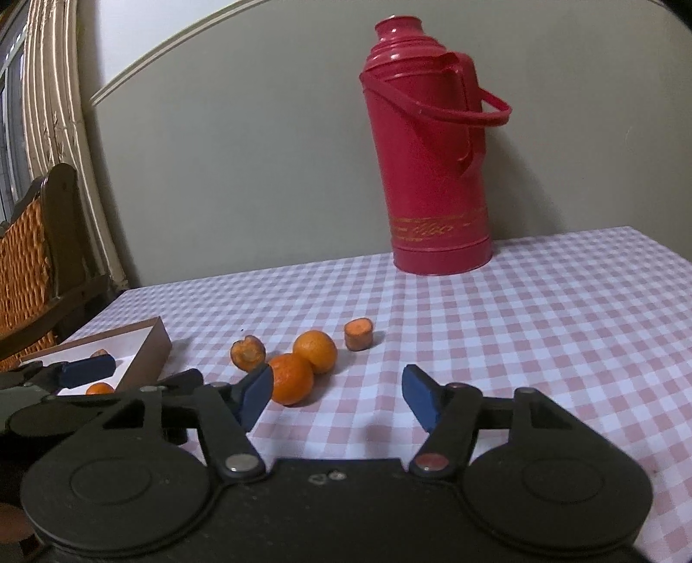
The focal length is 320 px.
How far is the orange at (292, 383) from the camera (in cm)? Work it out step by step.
Real span ~ 4.0 cm
Edge pixels: (289, 353), (294, 403)
Apparent span = sqrt((294 - 289)**2 + (403 - 353)**2) = 50 px
Depth = focal length * real span / apparent span = 320 * 4.0 / 50 = 25.6 cm
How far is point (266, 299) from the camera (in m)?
0.465
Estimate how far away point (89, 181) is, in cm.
61.2
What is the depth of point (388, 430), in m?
0.203
